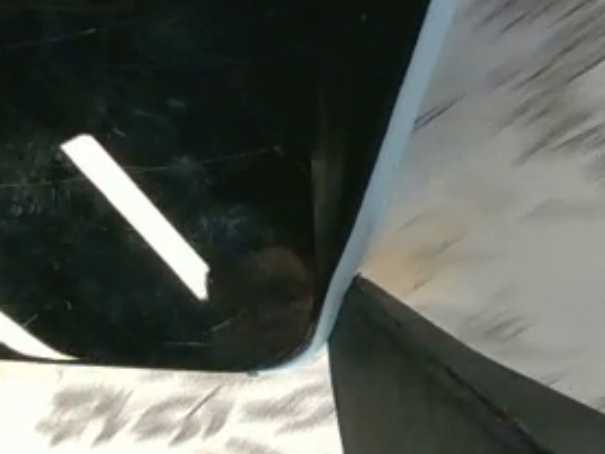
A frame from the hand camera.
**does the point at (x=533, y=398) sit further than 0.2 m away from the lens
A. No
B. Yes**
A

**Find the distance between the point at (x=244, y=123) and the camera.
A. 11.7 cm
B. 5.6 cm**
A

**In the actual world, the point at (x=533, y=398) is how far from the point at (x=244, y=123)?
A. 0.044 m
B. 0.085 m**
A

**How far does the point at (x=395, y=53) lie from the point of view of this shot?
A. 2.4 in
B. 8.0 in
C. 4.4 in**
C

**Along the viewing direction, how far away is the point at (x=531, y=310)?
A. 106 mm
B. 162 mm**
B

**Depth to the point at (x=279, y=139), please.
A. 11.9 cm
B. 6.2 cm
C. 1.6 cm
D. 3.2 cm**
A

